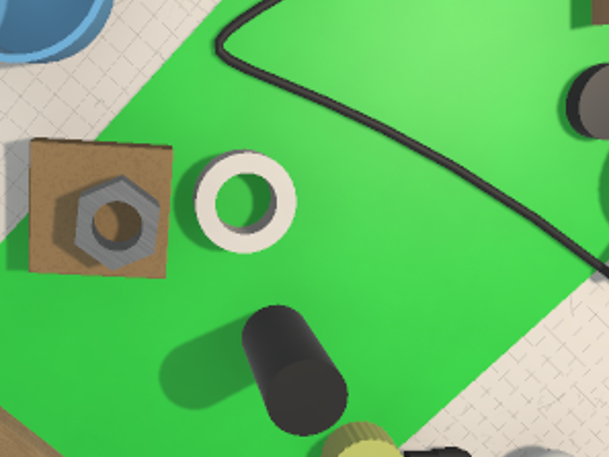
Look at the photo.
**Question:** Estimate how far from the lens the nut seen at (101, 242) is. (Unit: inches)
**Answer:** The camera is 13.9 inches from the nut seen at (101, 242).

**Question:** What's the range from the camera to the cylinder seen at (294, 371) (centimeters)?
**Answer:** Approximately 34.1 centimeters.

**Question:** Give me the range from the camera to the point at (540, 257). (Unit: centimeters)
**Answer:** The camera is 44.8 centimeters from the point at (540, 257).

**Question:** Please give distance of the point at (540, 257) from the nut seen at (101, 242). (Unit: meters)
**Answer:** I get 0.248 meters.

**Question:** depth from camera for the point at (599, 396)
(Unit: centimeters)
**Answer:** Close to 47.8 centimeters.

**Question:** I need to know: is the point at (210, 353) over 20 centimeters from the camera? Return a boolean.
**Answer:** true

